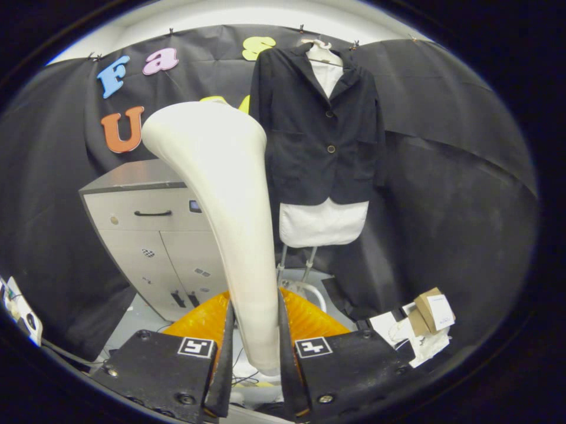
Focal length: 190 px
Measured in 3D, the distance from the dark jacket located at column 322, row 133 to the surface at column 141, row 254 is 72.6 cm.
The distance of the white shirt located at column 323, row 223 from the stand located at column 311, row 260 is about 33.7 cm.
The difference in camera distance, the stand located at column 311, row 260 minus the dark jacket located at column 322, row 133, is 37.3 cm.
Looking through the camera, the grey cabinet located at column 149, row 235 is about 45.8 cm away.
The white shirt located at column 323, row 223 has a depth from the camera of 62.7 cm.
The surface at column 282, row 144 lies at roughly 50.1 cm from the camera.
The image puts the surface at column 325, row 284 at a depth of 133.8 cm.
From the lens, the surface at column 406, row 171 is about 71.7 cm away.
